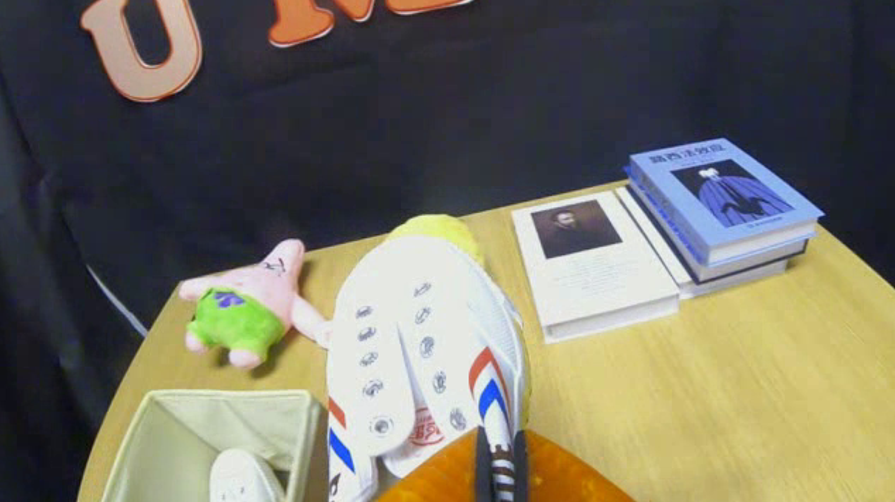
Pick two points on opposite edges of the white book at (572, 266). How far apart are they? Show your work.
Actual span ≈ 15.9 cm
Opposite edges: (529, 277), (651, 247)
Span in pixels = √((651 − 529)² + (277 − 247)²) = 126 px
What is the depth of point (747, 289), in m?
0.51
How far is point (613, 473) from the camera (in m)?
0.34
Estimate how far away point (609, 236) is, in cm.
59.8
